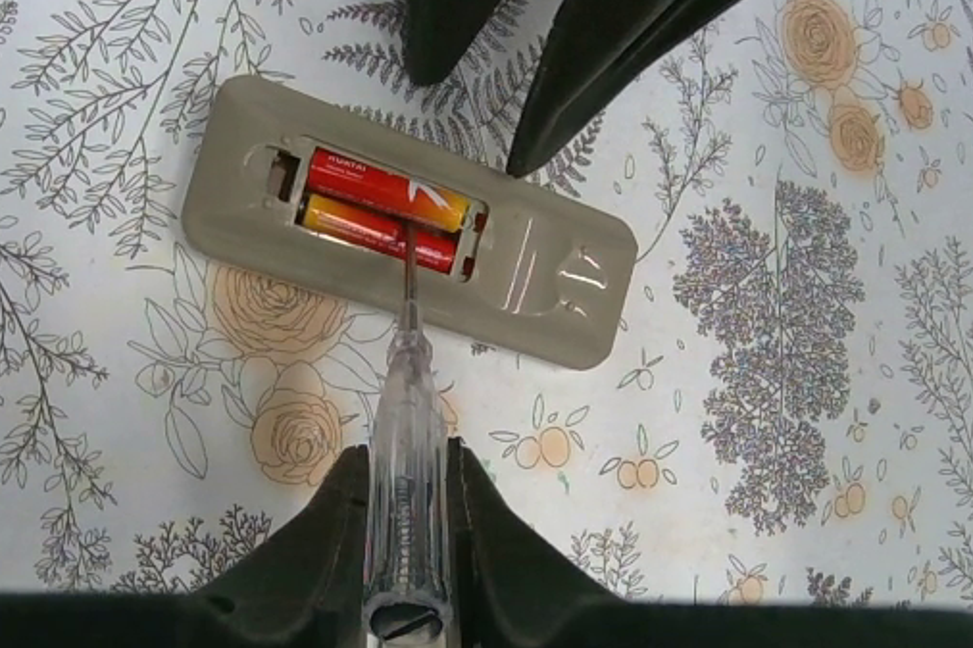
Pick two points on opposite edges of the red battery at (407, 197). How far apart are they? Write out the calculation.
Physical size ≈ 4.4 cm
Edge pixels: (308, 167), (464, 215)
Size in the image = √((464 - 308)² + (215 - 167)²) = 163 px
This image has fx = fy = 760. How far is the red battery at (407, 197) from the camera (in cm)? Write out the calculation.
Depth = focal length × physical size / size in the image = 760 × 4.4 / 163 = 20.5 cm
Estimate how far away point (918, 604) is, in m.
0.29
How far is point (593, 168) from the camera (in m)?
0.25
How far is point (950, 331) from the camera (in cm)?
30.9
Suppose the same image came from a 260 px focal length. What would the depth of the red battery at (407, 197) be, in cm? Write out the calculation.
Depth = focal length × physical size / size in the image = 260 × 4.4 / 163 = 7.0 cm
